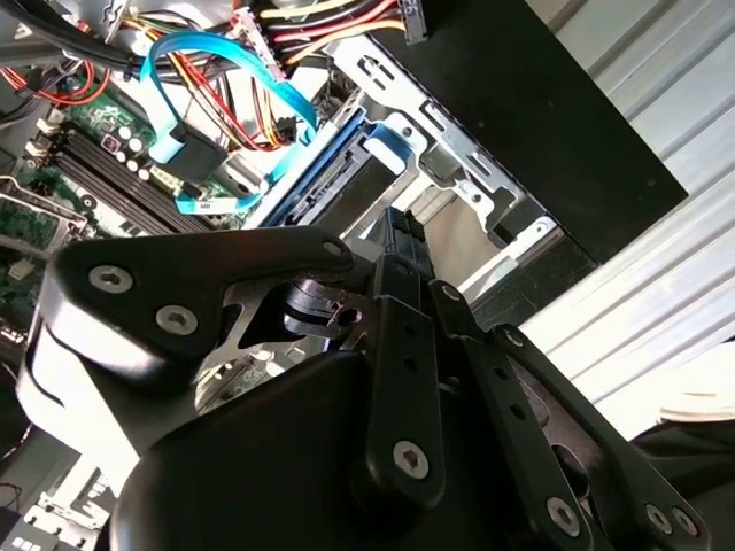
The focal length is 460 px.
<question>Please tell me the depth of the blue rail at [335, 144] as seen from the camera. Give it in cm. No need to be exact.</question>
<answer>17</answer>
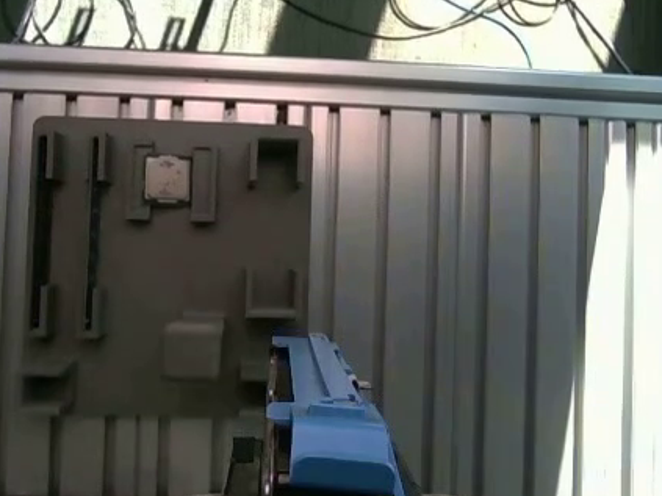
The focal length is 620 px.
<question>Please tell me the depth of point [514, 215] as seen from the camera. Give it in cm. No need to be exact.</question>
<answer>49</answer>
